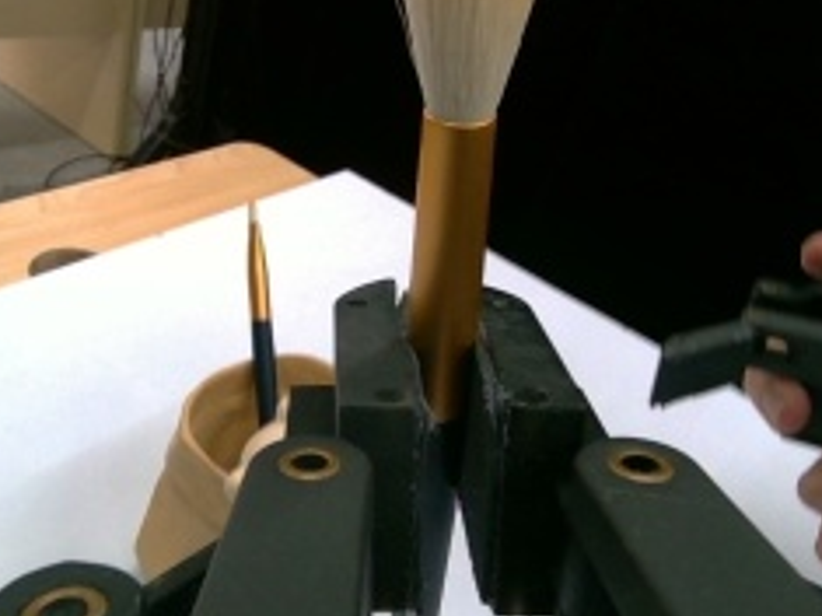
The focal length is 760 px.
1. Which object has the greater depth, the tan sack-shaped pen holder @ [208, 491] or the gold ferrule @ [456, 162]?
the tan sack-shaped pen holder
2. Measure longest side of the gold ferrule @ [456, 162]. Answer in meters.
around 0.036 m
